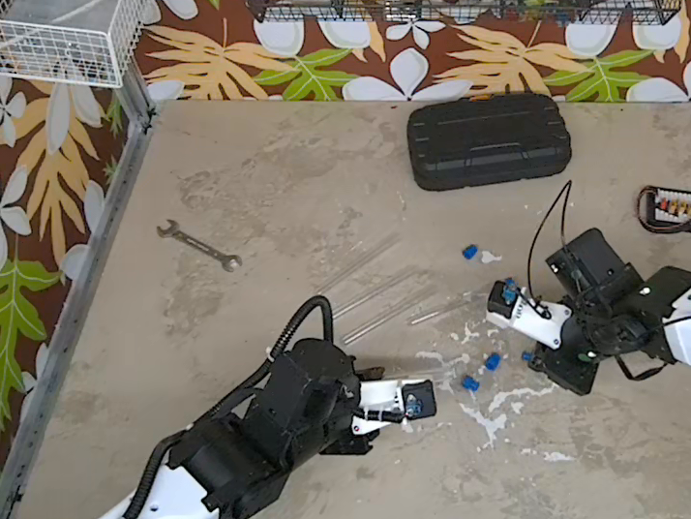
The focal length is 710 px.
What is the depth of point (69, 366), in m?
0.958
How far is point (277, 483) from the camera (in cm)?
60.4
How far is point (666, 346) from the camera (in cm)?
63.3
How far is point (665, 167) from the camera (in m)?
1.151
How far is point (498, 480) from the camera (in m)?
0.846
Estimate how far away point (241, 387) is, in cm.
65.4
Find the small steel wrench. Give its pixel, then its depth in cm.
(171, 228), 107.6 cm
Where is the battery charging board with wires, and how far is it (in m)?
(662, 207), 1.079 m
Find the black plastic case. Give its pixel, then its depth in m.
(476, 139), 1.102 m
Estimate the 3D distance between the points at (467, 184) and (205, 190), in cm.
41.5
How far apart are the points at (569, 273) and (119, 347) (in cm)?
62.1
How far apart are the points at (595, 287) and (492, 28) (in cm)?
56.2
